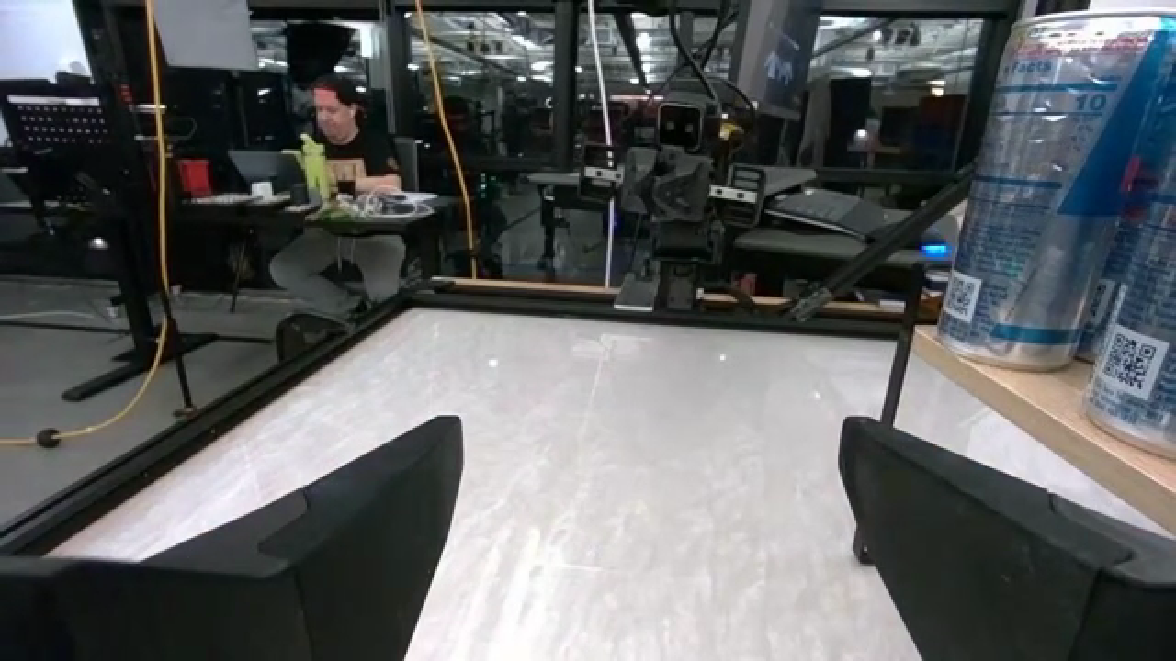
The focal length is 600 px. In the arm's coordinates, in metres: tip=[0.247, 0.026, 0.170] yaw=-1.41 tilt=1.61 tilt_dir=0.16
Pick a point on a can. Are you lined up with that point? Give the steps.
Can: pixel (1085, 76)
Going straight down, the gripper lands: below the image
Offset right in the image ≈ 0.162 m
Offset up in the image ≈ 0.132 m
Image right, in the arm's axes = (cos(yaw), sin(yaw)) = (cos(-1.41), sin(-1.41)) = (0.160, -0.987)
Image up, in the arm's axes = (-sin(yaw), cos(yaw)) = (0.987, 0.160)
Move = offset right * image right + offset up * image up = 0.162 * (0.160, -0.987) + 0.132 * (0.987, 0.160) = (0.156, -0.139) m
Target = tip + move = (0.247, 0.026) + (0.156, -0.139) = (0.403, -0.113) m
Length of the move = sqrt(0.156^2 + (-0.139)^2) = 0.209 m
Lined up (within 0.02 m)? 0.209 >= 0.02, so no
